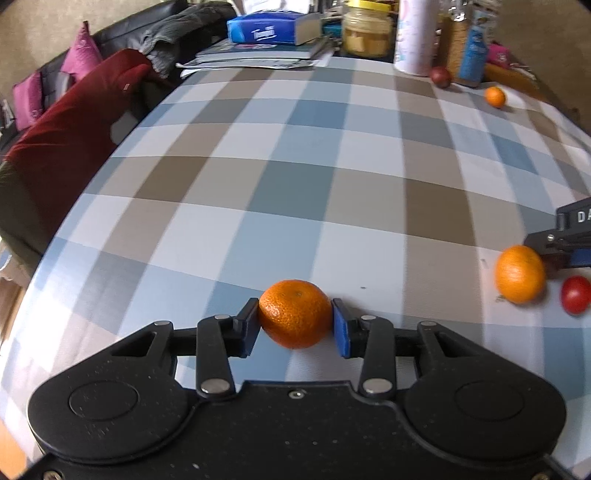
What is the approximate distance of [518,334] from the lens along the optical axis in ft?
0.483

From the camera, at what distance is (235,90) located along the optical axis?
35.6 centimetres

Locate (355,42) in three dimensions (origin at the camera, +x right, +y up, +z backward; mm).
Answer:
(105, 362, -400)

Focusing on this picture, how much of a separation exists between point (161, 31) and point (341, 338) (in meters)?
0.783

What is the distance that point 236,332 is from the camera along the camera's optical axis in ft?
0.347

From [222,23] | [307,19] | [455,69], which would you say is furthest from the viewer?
[222,23]

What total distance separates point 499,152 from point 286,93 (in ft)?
0.954

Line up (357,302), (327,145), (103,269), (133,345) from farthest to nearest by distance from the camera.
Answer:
(327,145)
(103,269)
(357,302)
(133,345)

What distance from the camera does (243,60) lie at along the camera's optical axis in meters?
0.424

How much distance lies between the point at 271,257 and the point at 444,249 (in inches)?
5.22

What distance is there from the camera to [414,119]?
294 mm

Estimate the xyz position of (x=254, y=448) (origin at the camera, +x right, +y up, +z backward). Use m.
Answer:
(-0.009, -0.040, -0.042)

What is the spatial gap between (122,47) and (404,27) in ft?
6.010

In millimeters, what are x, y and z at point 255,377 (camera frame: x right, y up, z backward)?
(-26, -83, -151)

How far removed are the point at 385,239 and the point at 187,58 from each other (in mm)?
718

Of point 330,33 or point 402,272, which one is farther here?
point 330,33

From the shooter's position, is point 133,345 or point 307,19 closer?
point 133,345

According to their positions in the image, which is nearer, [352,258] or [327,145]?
[352,258]

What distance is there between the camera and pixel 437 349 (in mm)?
75

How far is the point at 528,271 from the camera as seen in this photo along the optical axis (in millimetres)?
138

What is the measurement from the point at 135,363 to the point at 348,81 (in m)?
0.418

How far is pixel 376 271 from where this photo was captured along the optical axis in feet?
0.611

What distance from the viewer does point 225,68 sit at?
421 millimetres
